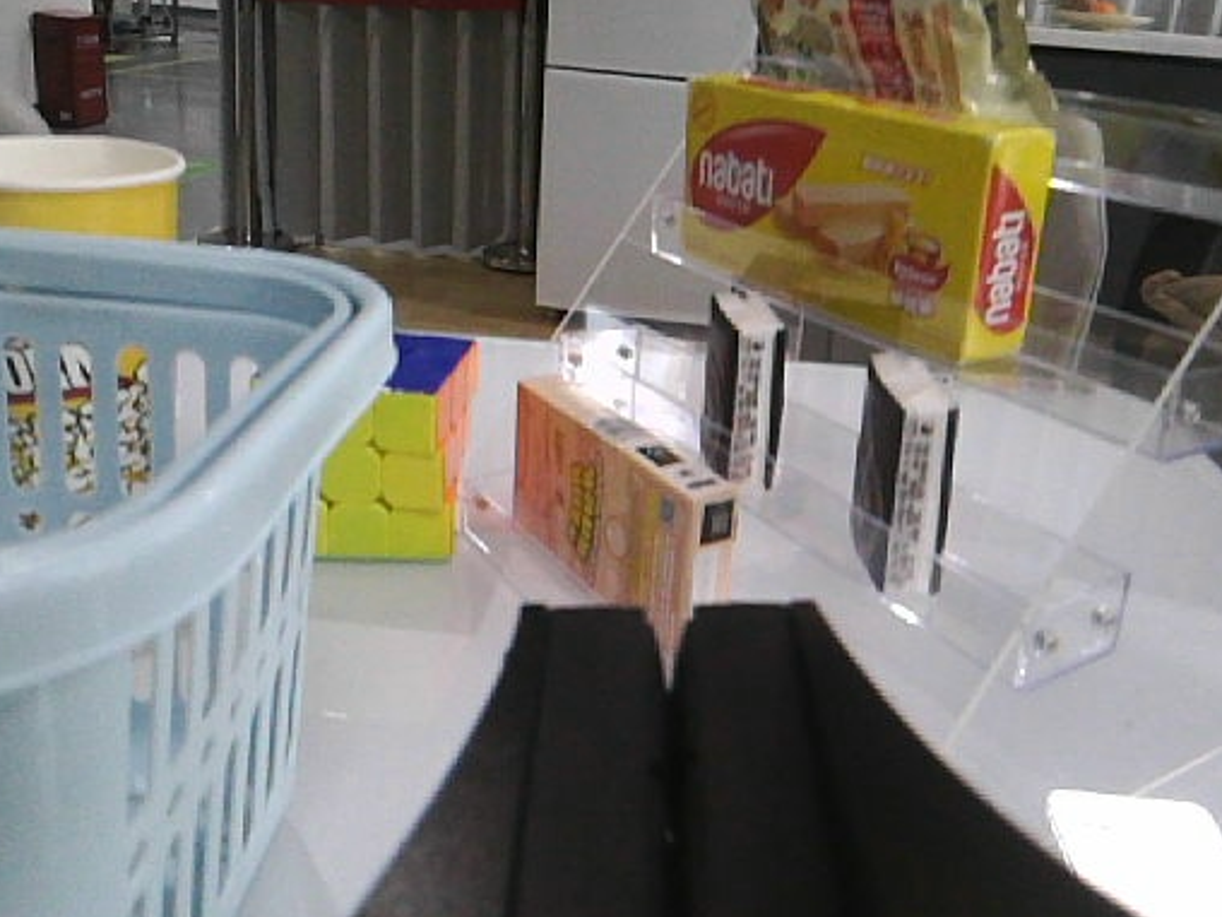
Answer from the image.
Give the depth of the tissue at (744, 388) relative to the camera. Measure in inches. 19.6 inches
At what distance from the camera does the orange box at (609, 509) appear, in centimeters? 53.1 centimeters
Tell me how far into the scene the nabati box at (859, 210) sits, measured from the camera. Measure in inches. 19.8 inches
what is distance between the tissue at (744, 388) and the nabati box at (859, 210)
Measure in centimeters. 9.0 centimeters
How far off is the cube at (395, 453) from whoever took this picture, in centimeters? 56.3 centimeters
